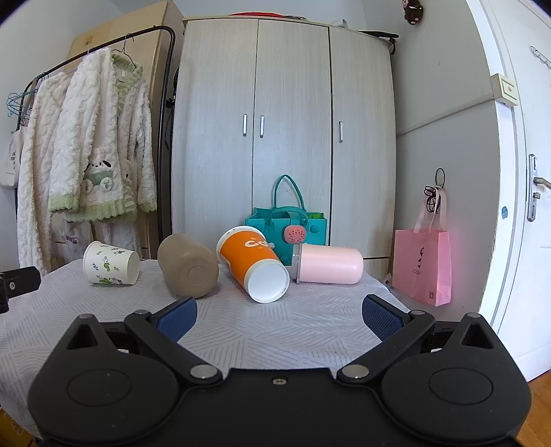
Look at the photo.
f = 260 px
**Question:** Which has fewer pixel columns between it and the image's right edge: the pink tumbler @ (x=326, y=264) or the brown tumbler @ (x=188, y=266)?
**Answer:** The pink tumbler.

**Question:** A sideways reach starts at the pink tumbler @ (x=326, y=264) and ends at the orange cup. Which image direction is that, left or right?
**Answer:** Left.

